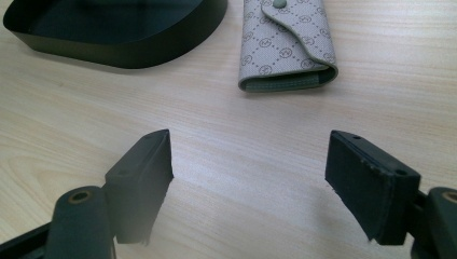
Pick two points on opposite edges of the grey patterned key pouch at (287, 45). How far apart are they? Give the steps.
Physical size ≈ 6.2 cm
Edges: (241, 45), (332, 45)
Size in pixels = 332 − 241 = 91 px
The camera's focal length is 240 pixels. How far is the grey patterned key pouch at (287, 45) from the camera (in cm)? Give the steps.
Depth = focal length × physical size ÷ size in pixels = 240 × 6.2 ÷ 91 = 16.4 cm
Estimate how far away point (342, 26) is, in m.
0.186
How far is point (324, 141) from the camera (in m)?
0.142
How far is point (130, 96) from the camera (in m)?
0.202
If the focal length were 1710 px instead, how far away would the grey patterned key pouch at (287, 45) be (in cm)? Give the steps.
Depth = focal length × physical size ÷ size in pixels = 1710 × 6.2 ÷ 91 = 116.5 cm
